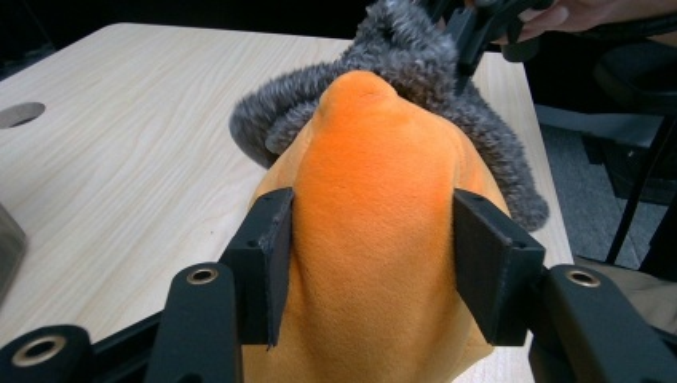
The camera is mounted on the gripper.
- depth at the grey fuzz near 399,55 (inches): 4.7
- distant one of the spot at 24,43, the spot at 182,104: spot at 24,43
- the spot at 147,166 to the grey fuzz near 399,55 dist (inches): 10.1
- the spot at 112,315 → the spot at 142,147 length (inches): 6.5
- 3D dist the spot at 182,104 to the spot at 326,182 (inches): 12.9
